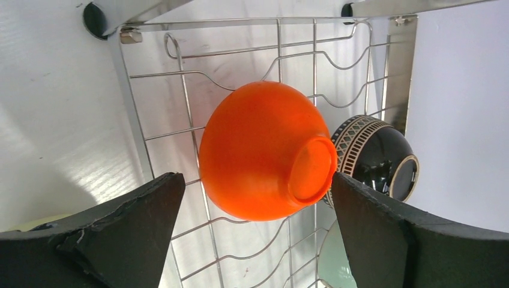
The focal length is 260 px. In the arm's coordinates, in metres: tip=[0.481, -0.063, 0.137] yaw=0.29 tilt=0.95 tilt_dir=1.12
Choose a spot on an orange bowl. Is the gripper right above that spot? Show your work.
Orange bowl: pixel (265, 150)
Where the gripper would land: (242, 175)
Offset right in the image ≈ 0.012 m
Offset up in the image ≈ 0.014 m
Image right, in the arm's axes = (cos(yaw), sin(yaw)) = (cos(0.29), sin(0.29)) = (0.958, 0.286)
Image up, in the arm's axes = (-sin(yaw), cos(yaw)) = (-0.286, 0.958)
Move = offset right × image right + offset up × image up = 0.012 × (0.958, 0.286) + 0.014 × (-0.286, 0.958) = (0.007, 0.017) m
Goal = tip + move = (0.481, -0.063) + (0.007, 0.017) = (0.488, -0.046) m
Length of the move = √(0.007² + 0.017²) = 0.018 m
Lined up (within 0.02 m)? 0.018 < 0.02, so yes
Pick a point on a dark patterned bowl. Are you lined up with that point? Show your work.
Dark patterned bowl: pixel (374, 156)
Where the gripper would land: (242, 175)
Offset right in the image ≈ 0.147 m
Offset up in the image ≈ -0.011 m (measured in the arm's xy plane; from this camera angle, the point appears above the landing spot)
Image right, in the arm's axes = (cos(yaw), sin(yaw)) = (cos(0.29), sin(0.29)) = (0.958, 0.286)
Image up, in the arm's axes = (-sin(yaw), cos(yaw)) = (-0.286, 0.958)
Move = offset right × image right + offset up × image up = 0.147 × (0.958, 0.286) + (-0.011) × (-0.286, 0.958) = (0.144, 0.032) m
Goal = tip + move = (0.481, -0.063) + (0.144, 0.032) = (0.625, -0.031) m
Length of the move = √(0.144² + 0.032²) = 0.148 m
Lined up (within 0.02 m)? 0.148 ≥ 0.02, so no
